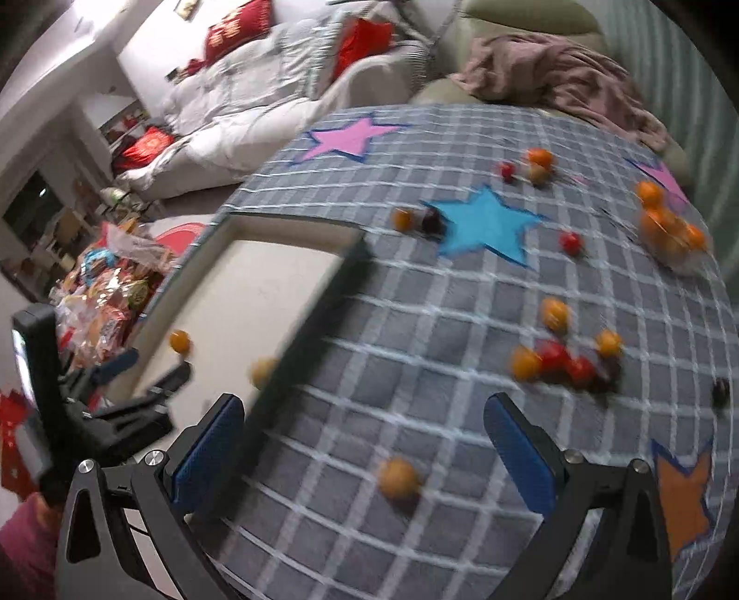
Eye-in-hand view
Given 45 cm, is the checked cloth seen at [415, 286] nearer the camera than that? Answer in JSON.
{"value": true}
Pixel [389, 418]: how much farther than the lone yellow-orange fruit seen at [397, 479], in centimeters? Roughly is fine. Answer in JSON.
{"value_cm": 4}
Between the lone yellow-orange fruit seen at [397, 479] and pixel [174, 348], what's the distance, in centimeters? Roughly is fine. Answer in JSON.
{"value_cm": 25}
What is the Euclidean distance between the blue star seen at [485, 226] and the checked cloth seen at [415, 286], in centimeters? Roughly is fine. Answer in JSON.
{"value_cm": 10}
